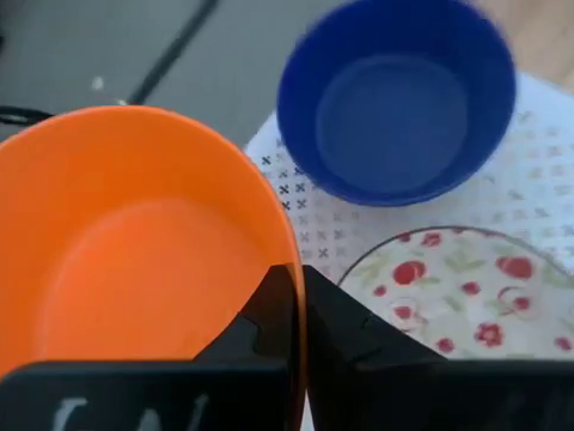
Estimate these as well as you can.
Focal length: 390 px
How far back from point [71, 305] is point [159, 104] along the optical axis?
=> 4.2 ft
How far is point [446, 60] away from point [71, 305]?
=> 0.8 ft
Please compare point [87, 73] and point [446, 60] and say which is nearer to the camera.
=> Point [446, 60]
